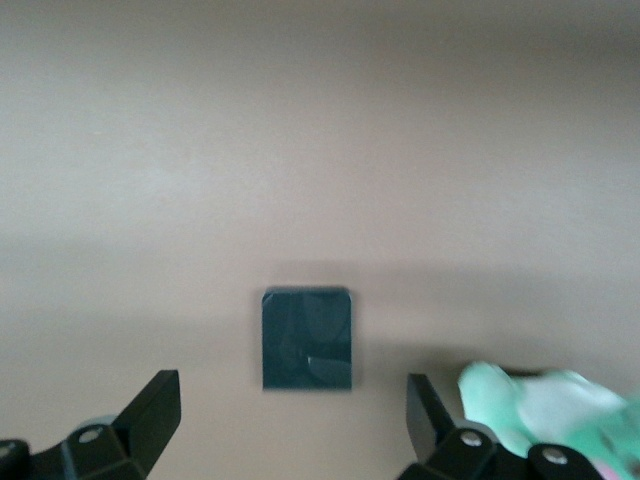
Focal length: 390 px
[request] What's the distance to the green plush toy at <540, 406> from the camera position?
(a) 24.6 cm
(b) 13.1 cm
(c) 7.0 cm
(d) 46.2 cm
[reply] a
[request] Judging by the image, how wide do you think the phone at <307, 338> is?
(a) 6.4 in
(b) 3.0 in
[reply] b
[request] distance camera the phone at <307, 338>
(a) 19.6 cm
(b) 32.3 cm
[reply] b
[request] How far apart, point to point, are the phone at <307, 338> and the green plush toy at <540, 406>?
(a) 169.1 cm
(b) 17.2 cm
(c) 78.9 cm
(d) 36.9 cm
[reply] b
